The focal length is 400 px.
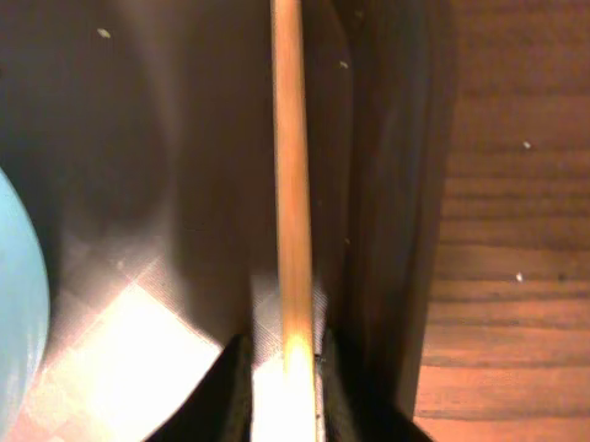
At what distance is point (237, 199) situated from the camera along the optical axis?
0.087 metres

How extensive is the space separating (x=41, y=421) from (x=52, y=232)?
0.055 m

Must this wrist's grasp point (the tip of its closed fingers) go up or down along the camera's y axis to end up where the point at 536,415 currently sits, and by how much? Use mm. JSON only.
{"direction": "down", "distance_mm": 18}

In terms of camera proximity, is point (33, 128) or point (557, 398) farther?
point (557, 398)

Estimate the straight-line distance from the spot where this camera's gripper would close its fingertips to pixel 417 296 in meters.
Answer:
0.037

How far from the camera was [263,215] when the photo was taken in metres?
0.088

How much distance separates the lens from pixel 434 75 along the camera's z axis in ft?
0.270

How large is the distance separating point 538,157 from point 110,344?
10.8 cm

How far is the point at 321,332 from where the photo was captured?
0.097m

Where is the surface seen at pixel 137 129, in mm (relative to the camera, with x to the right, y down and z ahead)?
(-33, -19, 81)

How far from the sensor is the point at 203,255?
9.0 centimetres

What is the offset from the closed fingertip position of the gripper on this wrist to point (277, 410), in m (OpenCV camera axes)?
(-0.001, 0.015, 0.009)

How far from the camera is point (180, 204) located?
86 millimetres

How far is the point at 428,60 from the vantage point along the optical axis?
8.1cm

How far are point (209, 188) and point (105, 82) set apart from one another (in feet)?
0.097

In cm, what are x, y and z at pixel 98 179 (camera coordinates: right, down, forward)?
(-4.2, -0.9, 8.4)

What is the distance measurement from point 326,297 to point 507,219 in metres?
0.045

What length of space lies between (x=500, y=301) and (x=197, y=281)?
0.240 ft

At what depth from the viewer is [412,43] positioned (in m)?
0.080

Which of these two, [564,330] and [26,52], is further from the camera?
[564,330]

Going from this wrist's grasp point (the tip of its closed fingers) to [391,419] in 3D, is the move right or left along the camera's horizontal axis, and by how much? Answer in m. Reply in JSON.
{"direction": "right", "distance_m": 0.018}

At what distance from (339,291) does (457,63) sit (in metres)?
0.055

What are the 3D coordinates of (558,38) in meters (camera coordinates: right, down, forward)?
(0.053, -0.037, 0.081)

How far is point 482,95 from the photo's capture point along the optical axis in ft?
0.274

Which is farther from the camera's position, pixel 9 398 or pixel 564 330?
pixel 564 330
